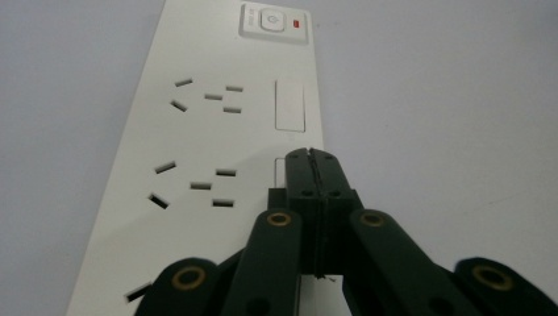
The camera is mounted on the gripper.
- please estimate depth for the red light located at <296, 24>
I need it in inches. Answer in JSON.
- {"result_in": 6.4}
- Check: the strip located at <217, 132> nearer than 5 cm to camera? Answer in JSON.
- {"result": false}
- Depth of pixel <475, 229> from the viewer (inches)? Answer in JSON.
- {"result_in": 5.7}
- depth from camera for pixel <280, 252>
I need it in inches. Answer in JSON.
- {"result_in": 2.4}
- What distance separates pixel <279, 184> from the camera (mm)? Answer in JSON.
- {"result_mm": 109}
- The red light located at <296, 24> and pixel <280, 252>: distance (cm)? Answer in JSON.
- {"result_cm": 14.0}
